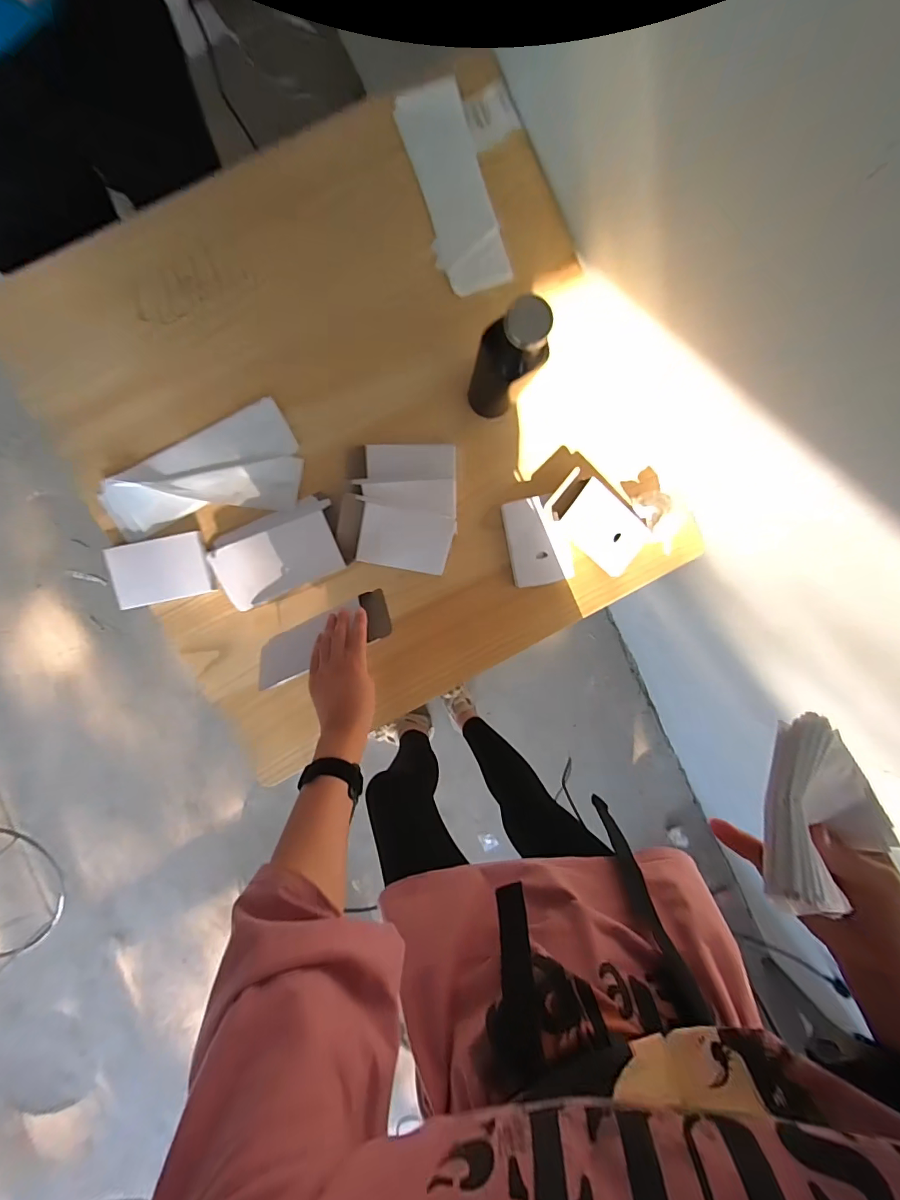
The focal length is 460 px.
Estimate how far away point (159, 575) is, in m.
0.626
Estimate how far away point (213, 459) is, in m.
0.625
